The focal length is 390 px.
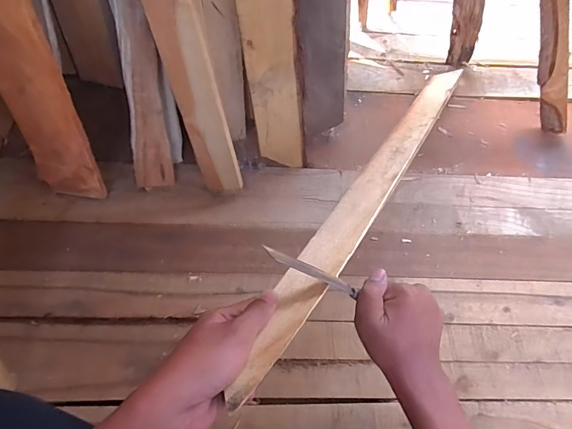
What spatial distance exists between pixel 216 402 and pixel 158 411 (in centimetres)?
5.0

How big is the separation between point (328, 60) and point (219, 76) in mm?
178

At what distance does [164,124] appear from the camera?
2.049 ft

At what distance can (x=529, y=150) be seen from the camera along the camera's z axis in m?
0.764

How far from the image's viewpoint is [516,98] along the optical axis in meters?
0.826

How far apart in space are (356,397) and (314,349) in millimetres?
83

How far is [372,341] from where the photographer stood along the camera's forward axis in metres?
0.380

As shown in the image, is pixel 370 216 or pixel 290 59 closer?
pixel 370 216

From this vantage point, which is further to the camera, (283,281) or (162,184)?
(162,184)

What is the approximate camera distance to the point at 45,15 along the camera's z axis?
0.541 m

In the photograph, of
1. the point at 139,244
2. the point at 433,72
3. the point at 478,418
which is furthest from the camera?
the point at 433,72

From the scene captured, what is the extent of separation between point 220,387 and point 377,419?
1.026ft

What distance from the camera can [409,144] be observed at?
58.2cm

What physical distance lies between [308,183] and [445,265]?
0.866ft

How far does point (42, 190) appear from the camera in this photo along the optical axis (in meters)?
0.642

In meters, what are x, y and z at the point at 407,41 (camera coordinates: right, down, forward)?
(0.272, -0.387, 0.880)

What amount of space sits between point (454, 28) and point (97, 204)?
0.770 metres

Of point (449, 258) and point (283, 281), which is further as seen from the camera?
point (449, 258)

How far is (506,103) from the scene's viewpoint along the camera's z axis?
821 mm

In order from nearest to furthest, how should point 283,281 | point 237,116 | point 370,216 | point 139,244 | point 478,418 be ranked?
point 283,281 < point 370,216 < point 478,418 < point 139,244 < point 237,116

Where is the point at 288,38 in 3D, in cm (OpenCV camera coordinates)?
(0.3, -25.3, 56.5)

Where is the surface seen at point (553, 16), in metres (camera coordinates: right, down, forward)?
(0.445, -0.328, 0.651)

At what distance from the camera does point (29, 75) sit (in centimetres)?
49.5
